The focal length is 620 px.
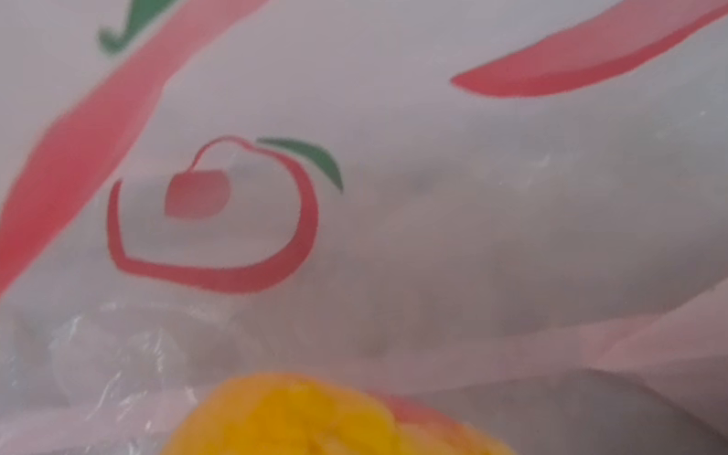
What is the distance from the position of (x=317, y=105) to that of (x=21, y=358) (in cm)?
10.4

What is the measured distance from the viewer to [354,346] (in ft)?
0.52

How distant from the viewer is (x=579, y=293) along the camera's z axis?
0.521 feet

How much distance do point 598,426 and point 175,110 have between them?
137mm

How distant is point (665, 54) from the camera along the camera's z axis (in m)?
0.17

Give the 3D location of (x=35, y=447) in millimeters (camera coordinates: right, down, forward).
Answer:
(-86, 53, 159)

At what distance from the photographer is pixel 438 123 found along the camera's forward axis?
17.0cm

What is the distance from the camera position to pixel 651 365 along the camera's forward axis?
0.15 m

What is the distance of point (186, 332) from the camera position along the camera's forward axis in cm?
16.3

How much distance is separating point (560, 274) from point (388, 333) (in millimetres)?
46

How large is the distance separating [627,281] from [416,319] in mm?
53

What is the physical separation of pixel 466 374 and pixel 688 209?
6.9 cm

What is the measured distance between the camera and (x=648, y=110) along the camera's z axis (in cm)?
16.7

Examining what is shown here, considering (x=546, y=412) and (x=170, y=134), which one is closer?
(x=546, y=412)

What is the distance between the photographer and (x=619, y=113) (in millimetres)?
168

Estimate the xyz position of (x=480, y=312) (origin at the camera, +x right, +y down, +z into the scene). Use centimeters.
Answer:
(2.9, 2.0, 15.9)

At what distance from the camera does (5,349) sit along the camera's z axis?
16.5 cm

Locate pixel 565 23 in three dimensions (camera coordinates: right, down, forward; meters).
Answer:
(0.057, -0.055, 0.174)

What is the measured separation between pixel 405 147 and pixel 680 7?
3.35 inches
